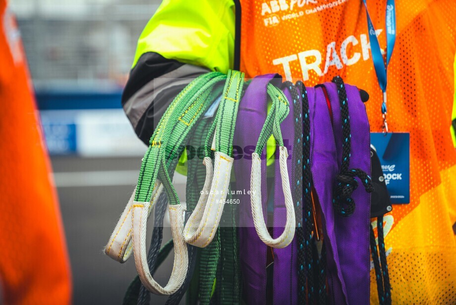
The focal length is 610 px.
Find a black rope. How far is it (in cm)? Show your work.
Location: (346, 173)
Opposite edges: (339, 77), (349, 215)
Size in the image = √((349 − 339)² + (215 − 77)²) = 138 px
True size ≈ 22.9 cm
Depth = focal length × true size ÷ size in the image = 610 × 22.9 ÷ 138 = 101.2 cm
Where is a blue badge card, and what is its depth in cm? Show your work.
Location: (394, 163)
Opposite edges: (388, 133), (402, 203)
Size in the image = √((402 − 388)² + (203 − 133)²) = 71 px
True size ≈ 13.0 cm
Depth = focal length × true size ÷ size in the image = 610 × 13.0 ÷ 71 = 111.7 cm
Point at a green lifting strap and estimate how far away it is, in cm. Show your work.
Location: (179, 129)
Opposite edges: (135, 199), (212, 72)
Size in the image = √((212 − 135)² + (199 − 72)²) = 149 px
True size ≈ 25.2 cm
Depth = focal length × true size ÷ size in the image = 610 × 25.2 ÷ 149 = 103.2 cm
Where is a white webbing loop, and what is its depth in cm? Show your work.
Location: (258, 204)
Opposite edges: (277, 247), (279, 147)
Size in the image = √((279 − 277)² + (247 − 147)²) = 100 px
True size ≈ 15.6 cm
Depth = focal length × true size ÷ size in the image = 610 × 15.6 ÷ 100 = 95.2 cm
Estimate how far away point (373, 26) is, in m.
1.142
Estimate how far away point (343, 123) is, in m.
1.024
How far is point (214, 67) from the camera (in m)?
1.169
